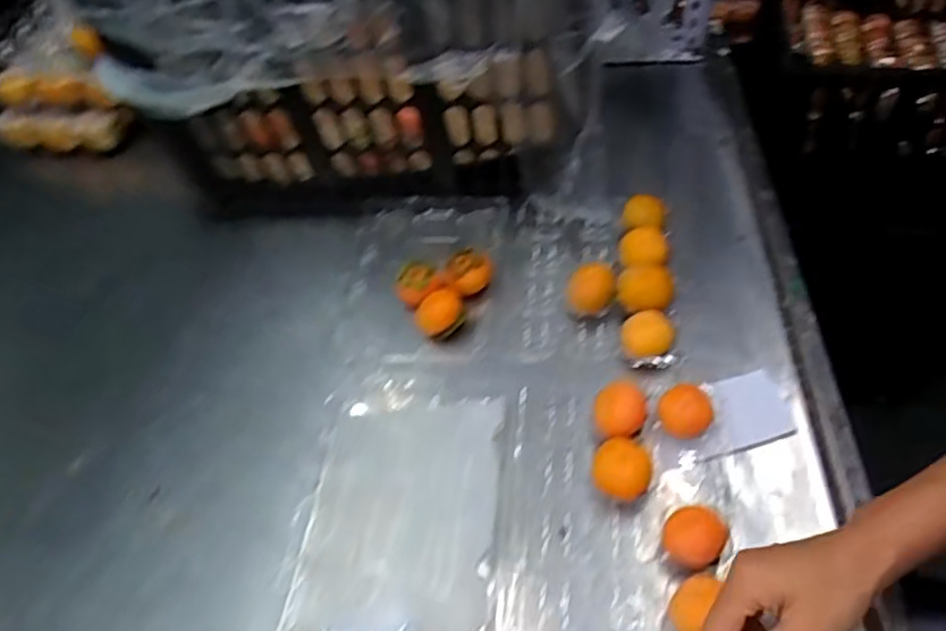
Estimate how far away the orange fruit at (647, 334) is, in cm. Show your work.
Opposite edges: (619, 333), (675, 333)
Actual span: about 5.3 cm
Span in pixels = 675 - 619 = 56 px
Focal length: about 650 px
Distance = focal length * actual span / span in pixels = 650 * 5.3 / 56 = 61.5 cm
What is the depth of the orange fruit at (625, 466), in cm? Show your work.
Opposite edges: (621, 437), (621, 502)
Actual span: about 5.3 cm
Span in pixels = 502 - 437 = 65 px
Distance = focal length * actual span / span in pixels = 650 * 5.3 / 65 = 53.0 cm
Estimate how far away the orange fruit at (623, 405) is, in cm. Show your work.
Opposite edges: (619, 380), (619, 437)
Actual span: about 5.0 cm
Span in pixels = 437 - 380 = 57 px
Distance = focal length * actual span / span in pixels = 650 * 5.0 / 57 = 57.0 cm
